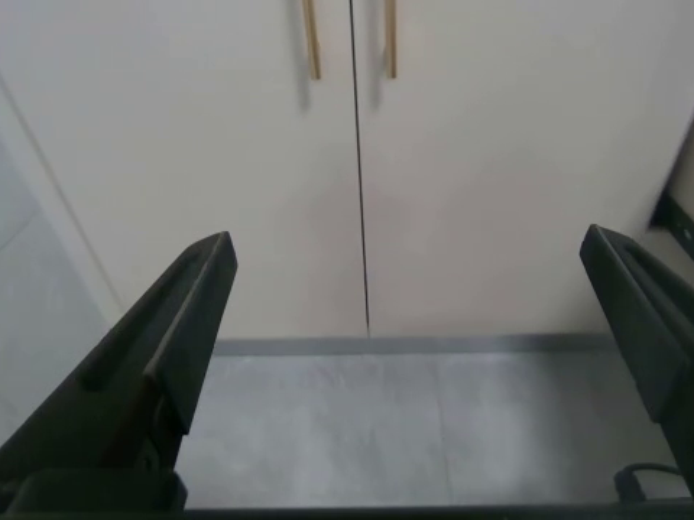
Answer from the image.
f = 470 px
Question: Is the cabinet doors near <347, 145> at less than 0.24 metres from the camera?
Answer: No

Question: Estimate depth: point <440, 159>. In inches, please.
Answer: About 23.8 inches.

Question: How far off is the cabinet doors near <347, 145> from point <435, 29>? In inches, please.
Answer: roughly 6.7 inches

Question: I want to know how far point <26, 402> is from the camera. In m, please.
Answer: Maybe 0.630 metres.

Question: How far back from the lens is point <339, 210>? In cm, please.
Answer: 66.4 centimetres.

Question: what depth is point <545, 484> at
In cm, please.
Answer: 74.0 centimetres.

